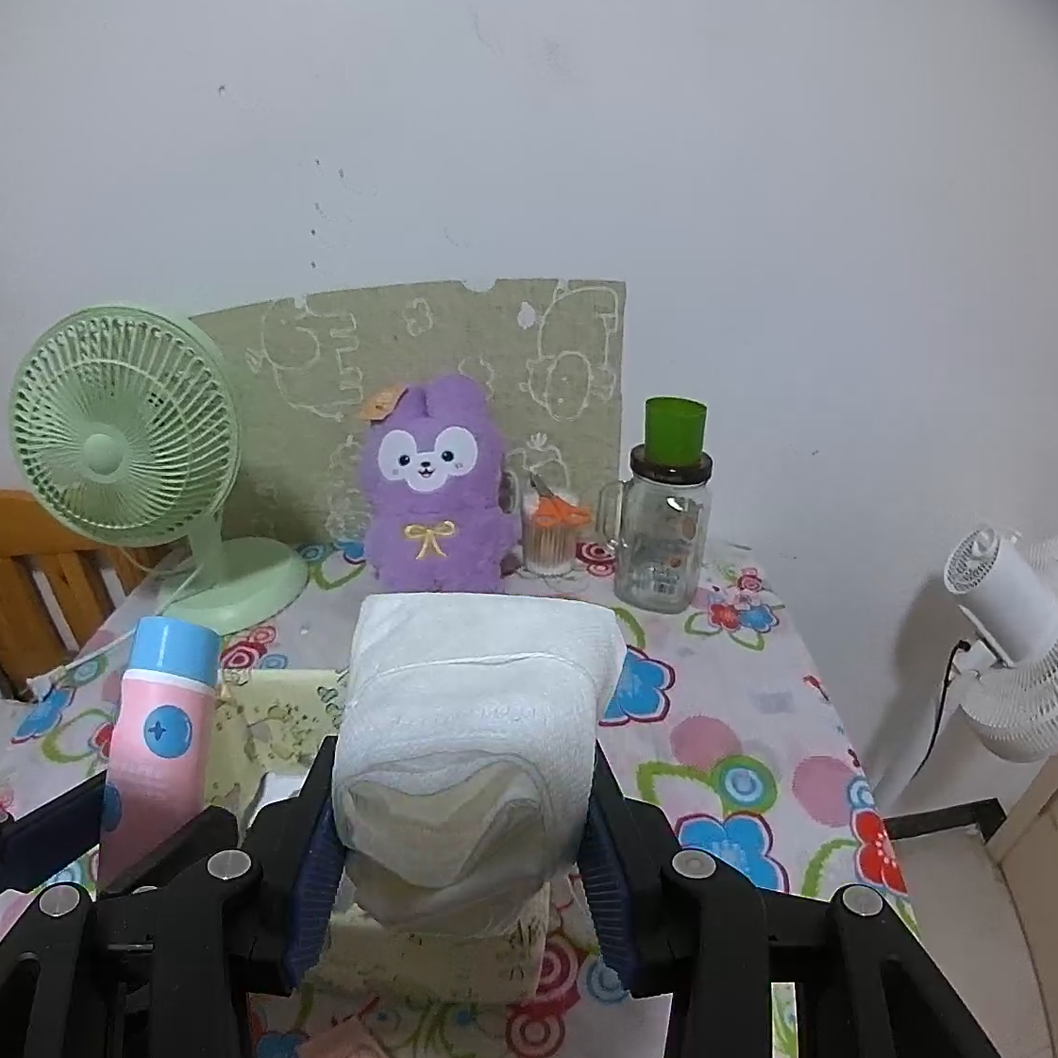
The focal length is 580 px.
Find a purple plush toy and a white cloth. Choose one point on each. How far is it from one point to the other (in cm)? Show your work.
Purple plush toy: pixel (429, 463), depth ~ 50.9 cm
White cloth: pixel (477, 698), depth ~ 10.5 cm
Difference in the image plane ~ 14.7 cm
Depth difference = 50.9 - 10.5 = 40.4 cm
Straight-line distance = sqrt(difference in the image plane**2 + depth difference**2) = sqrt(14.7**2 + 40.4**2) = 43.0 cm
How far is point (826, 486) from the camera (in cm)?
55.9
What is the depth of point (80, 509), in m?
0.412
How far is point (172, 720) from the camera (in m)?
0.142
